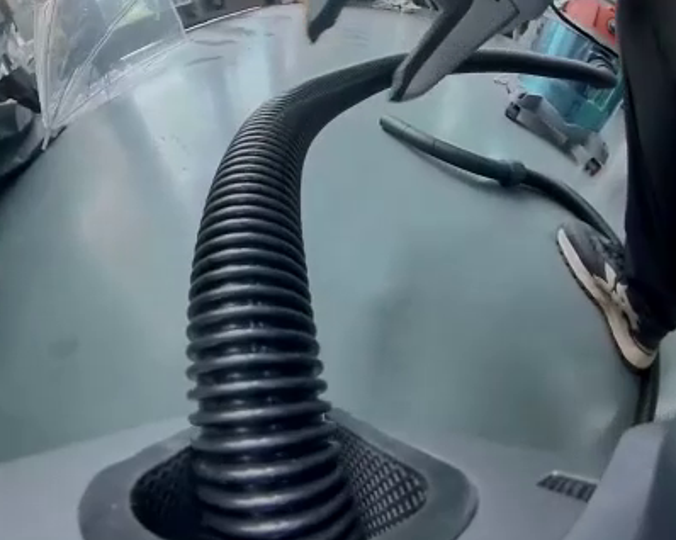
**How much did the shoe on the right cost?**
The photo can't tell me that.

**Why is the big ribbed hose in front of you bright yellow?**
It isn't yellow; it's black.

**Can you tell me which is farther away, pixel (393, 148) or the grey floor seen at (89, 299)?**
pixel (393, 148)

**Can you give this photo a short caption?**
Ribbed black hose arching over a grey floor

